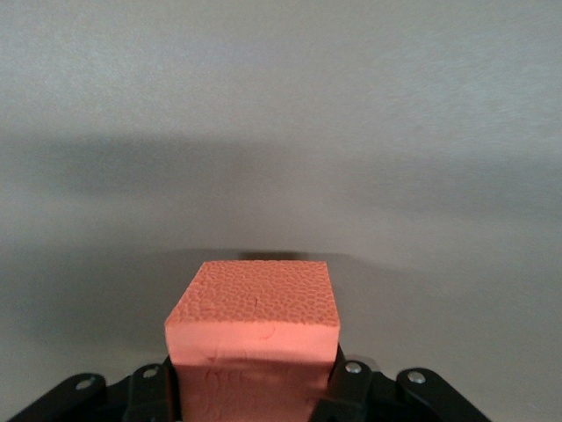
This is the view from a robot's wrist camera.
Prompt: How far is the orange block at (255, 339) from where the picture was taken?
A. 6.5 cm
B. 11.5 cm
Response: B. 11.5 cm

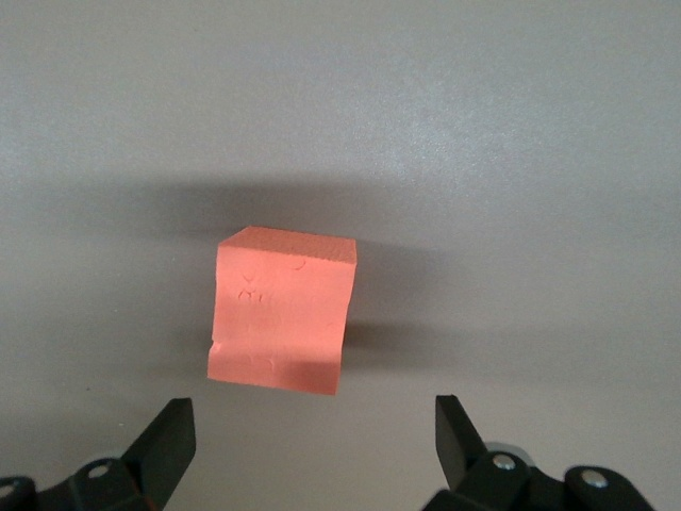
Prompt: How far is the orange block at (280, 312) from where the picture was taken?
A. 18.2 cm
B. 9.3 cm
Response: A. 18.2 cm

